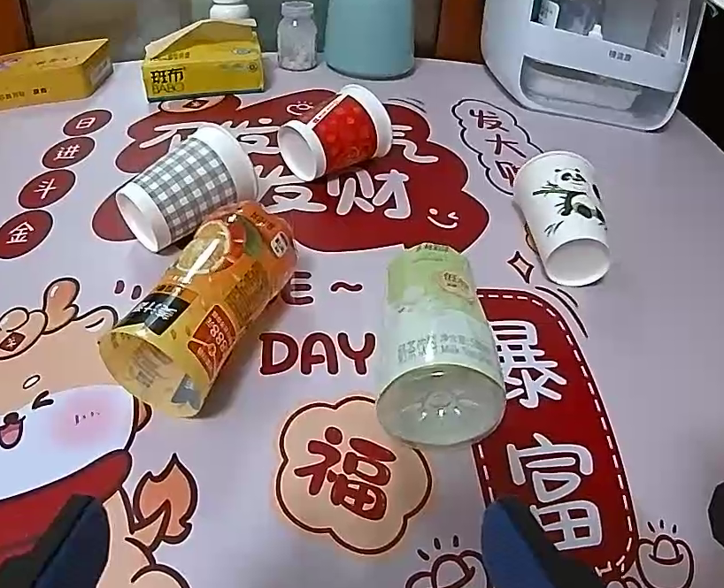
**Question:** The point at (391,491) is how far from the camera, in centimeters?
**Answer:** 26.3 centimeters or so.

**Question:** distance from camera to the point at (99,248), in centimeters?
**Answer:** 37.6 centimeters.

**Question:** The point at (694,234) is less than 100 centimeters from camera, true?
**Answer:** yes

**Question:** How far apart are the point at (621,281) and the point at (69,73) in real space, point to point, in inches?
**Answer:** approx 24.7 inches

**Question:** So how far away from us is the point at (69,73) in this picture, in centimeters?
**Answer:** It's 55.2 centimeters away.

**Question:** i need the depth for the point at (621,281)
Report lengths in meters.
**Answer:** About 0.407 meters from the camera.

